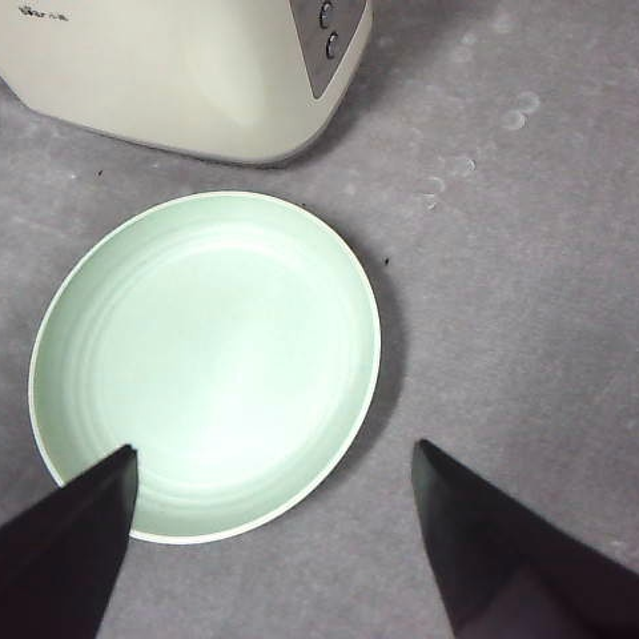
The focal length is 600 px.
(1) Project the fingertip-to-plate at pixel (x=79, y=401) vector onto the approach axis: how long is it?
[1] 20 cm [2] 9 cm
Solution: 1
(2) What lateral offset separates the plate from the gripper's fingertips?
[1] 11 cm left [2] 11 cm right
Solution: 1
